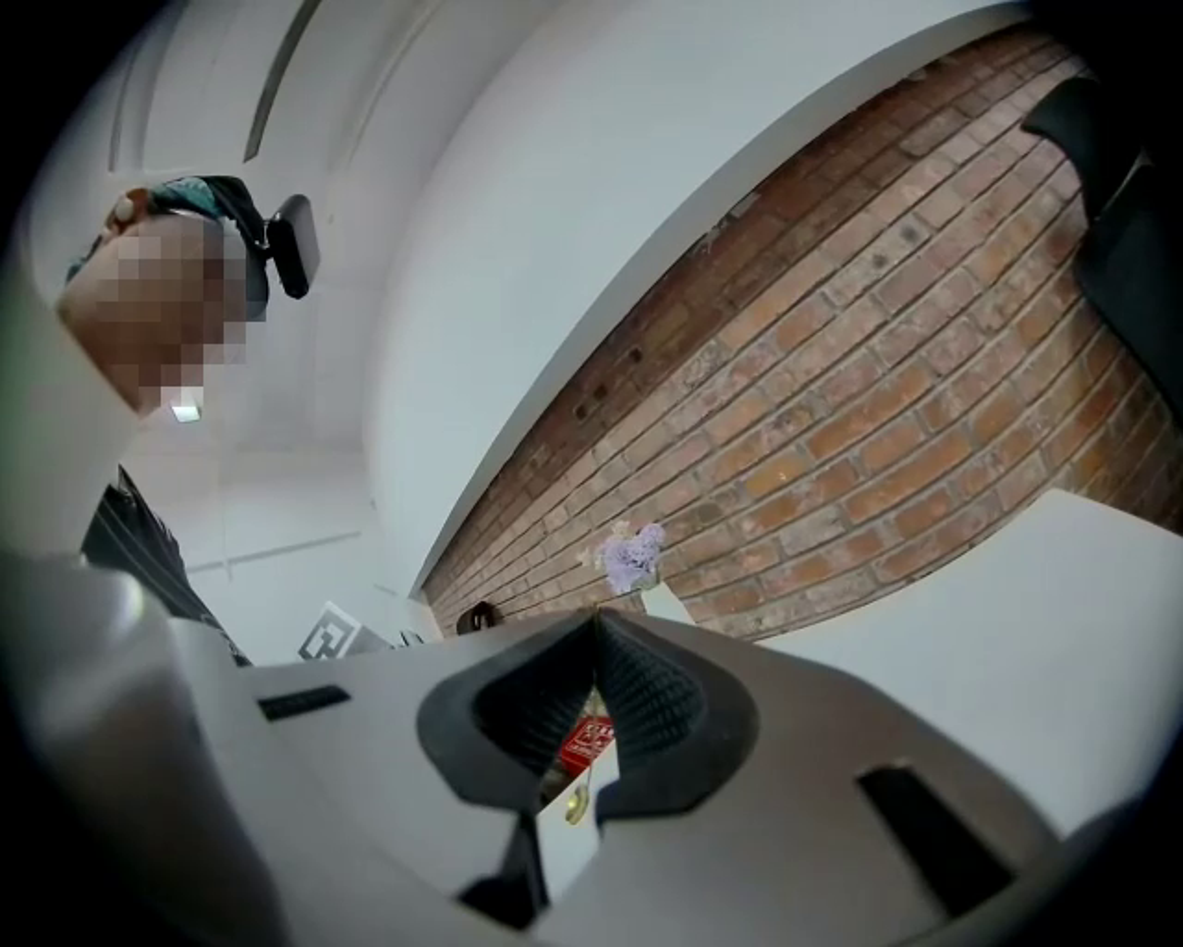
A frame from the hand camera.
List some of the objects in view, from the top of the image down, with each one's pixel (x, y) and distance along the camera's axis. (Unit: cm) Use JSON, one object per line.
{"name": "purple flower", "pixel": [627, 561], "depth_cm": 44.3}
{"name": "white vase", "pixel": [658, 602], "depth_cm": 46.2}
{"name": "black chair", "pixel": [483, 614], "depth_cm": 115.3}

